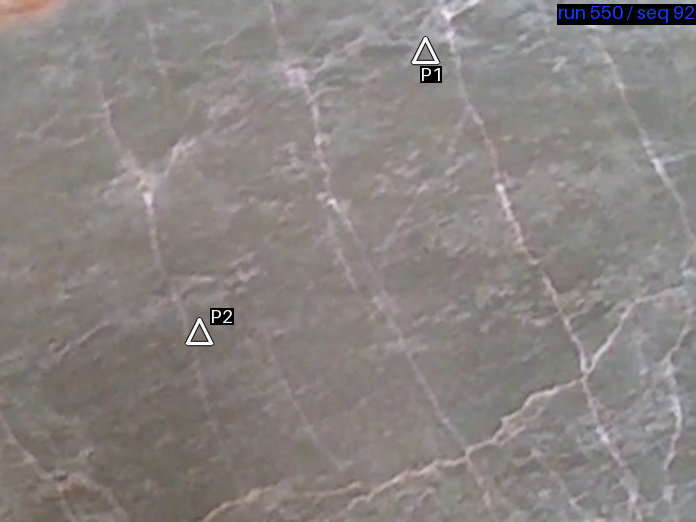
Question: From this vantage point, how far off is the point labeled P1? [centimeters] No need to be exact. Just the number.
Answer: 11

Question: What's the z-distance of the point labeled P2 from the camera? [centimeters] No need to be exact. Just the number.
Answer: 10

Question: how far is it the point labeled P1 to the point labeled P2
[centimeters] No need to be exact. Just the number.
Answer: 4

